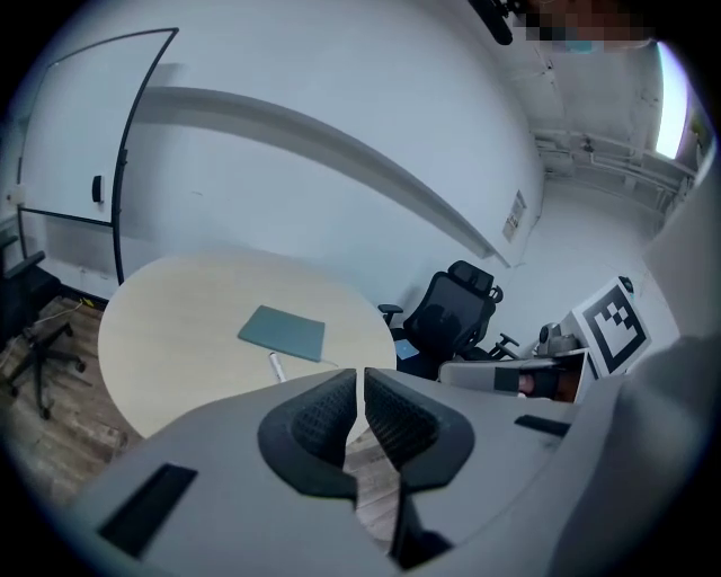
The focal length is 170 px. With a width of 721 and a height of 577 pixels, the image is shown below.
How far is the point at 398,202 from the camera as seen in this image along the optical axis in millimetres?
1141

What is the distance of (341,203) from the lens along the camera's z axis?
1.014 metres

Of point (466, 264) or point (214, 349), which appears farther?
point (466, 264)

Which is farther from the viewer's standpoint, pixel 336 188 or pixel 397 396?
pixel 336 188

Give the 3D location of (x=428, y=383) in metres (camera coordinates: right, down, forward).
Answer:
(0.036, 0.052, 0.081)

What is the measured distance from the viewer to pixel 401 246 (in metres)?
1.325

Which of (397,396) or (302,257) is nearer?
(397,396)

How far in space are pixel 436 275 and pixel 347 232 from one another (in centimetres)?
82.2

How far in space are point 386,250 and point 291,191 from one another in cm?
79.0

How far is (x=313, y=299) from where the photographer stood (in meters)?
0.726

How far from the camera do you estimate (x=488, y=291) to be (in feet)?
3.546

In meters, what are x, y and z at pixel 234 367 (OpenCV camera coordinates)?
(-0.295, 0.190, 0.322)

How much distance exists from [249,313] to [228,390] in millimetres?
266

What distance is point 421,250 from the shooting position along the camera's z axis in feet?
4.665

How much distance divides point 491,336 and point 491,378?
3070 millimetres

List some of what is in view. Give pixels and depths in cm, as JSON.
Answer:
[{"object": "notebook", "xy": [282, 333], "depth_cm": 47.5}, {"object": "marker", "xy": [275, 366], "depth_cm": 37.6}]

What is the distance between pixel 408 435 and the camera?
0.064m

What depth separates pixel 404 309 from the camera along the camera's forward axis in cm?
168.6
